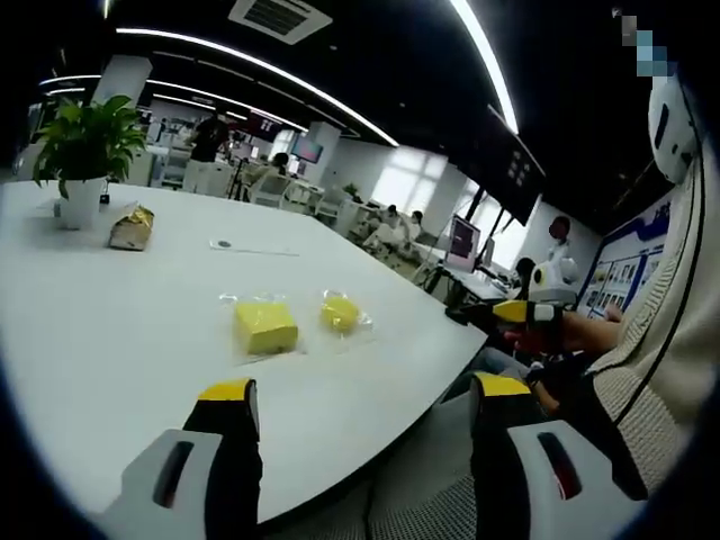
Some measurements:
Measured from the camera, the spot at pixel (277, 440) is 19.8 centimetres away.
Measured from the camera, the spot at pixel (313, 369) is 33.1 centimetres away.
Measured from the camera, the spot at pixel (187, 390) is 19.0 centimetres away.
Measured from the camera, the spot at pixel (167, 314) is 26.8 centimetres away.
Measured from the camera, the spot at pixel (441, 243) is 479.8 centimetres away.
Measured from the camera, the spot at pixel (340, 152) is 653.9 centimetres away.
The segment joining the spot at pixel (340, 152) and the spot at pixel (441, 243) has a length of 417.1 centimetres.
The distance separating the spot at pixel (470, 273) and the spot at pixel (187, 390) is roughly 125.9 centimetres.
